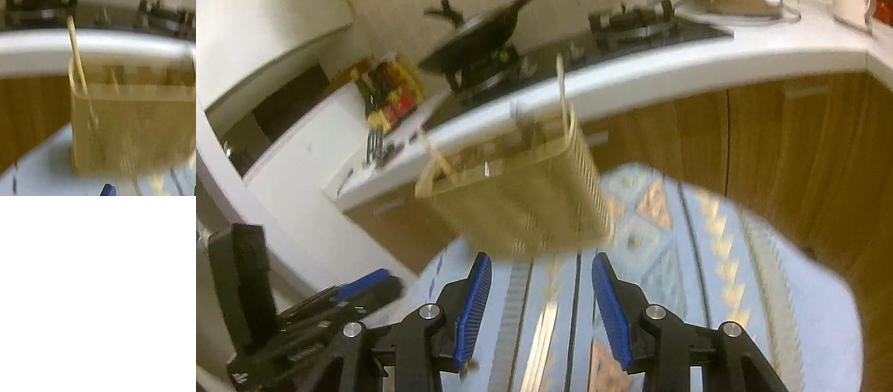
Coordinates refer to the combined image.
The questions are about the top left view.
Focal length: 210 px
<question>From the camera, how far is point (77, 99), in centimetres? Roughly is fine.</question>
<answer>approx. 20 cm</answer>
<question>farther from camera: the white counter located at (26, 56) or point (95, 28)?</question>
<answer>point (95, 28)</answer>
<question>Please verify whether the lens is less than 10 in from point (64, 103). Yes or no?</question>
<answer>no</answer>
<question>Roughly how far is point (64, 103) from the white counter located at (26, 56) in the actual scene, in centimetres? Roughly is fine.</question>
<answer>approx. 14 cm</answer>
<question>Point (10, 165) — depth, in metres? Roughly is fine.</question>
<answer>approx. 0.51 m</answer>
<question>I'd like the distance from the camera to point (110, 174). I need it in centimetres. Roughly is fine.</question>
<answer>approx. 28 cm</answer>
